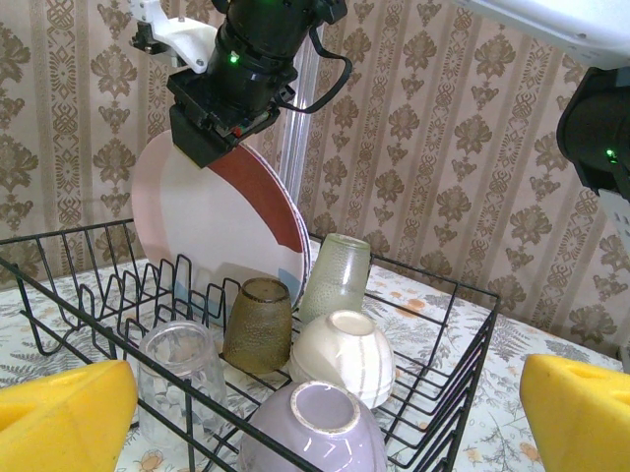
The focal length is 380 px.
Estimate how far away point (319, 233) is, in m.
0.95
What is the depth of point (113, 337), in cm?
27.0
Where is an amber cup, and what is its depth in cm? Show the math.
Position in the image: (257, 344)
Edges: (255, 373), (260, 279)
Span in pixels = sqrt((260 - 255)**2 + (373 - 279)**2) = 94 px
Actual span ~ 9.5 cm
Distance = focal length * actual span / span in pixels = 380 * 9.5 / 94 = 38.4 cm
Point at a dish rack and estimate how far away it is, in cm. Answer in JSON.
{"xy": [119, 309], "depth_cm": 45.7}
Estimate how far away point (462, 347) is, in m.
0.55
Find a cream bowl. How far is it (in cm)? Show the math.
Position in the image: (342, 349)
Edges: (299, 337), (395, 371)
Span in pixels = sqrt((395 - 299)**2 + (371 - 337)**2) = 102 px
Actual span ~ 10.1 cm
Distance = focal length * actual span / span in pixels = 380 * 10.1 / 102 = 37.6 cm
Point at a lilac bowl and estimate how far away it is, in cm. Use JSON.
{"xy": [318, 420], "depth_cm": 26.4}
